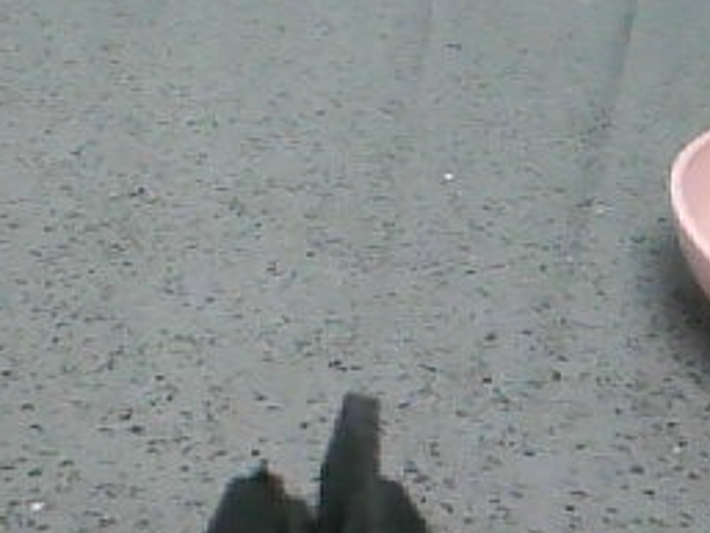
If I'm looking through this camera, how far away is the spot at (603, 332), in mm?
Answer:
It's about 323 mm away.
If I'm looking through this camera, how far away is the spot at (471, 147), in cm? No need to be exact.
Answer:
Estimated at 42 cm.
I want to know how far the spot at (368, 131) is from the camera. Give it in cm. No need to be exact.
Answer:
About 43 cm.
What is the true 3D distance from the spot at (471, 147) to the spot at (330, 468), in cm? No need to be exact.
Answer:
They're about 31 cm apart.
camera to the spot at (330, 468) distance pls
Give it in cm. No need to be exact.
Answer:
That's 12 cm.
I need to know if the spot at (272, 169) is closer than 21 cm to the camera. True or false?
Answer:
false
